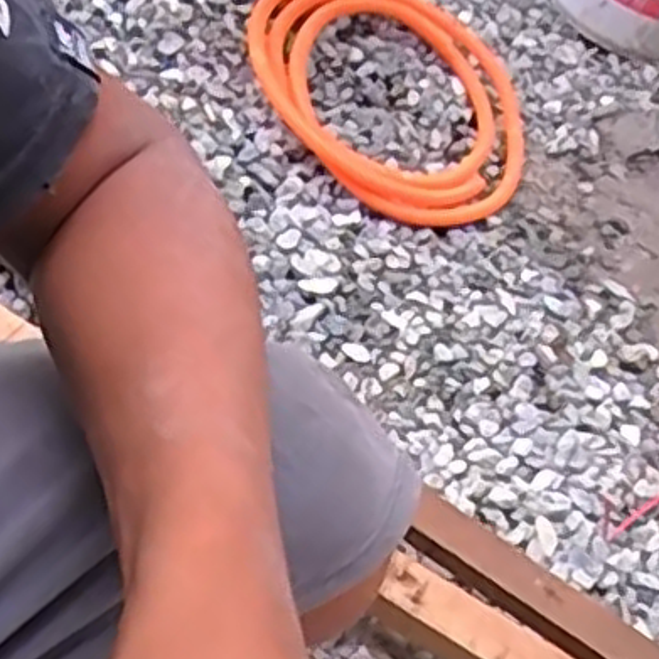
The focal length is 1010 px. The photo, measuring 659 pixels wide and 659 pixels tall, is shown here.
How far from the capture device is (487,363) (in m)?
1.100

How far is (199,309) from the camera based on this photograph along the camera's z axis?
0.297 m

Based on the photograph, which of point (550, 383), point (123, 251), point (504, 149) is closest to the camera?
point (123, 251)

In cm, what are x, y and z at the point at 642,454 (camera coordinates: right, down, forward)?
(32.9, 13.1, 106.1)

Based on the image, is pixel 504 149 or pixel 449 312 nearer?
pixel 449 312

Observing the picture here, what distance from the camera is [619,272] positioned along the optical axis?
1.275 m

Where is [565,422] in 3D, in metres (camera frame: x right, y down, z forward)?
(0.248, 0.098, 1.062)

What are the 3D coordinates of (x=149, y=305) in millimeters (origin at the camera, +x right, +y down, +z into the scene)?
(-53, -7, 295)

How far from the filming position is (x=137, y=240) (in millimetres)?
318

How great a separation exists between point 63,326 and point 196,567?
139mm

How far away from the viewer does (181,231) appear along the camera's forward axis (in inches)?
12.67

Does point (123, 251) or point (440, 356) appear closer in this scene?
point (123, 251)

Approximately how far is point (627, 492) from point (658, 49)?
789 millimetres

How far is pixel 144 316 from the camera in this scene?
0.959 ft

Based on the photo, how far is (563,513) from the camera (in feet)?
3.133

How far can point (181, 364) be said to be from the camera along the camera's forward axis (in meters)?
0.275

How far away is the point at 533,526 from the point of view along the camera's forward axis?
936 millimetres

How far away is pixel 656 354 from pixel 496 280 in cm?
20.4

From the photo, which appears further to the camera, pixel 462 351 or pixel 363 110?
pixel 363 110

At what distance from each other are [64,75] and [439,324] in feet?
2.778

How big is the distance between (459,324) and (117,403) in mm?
880

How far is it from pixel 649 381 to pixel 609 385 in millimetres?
57

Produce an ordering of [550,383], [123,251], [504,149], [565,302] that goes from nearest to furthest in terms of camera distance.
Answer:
[123,251] → [550,383] → [565,302] → [504,149]
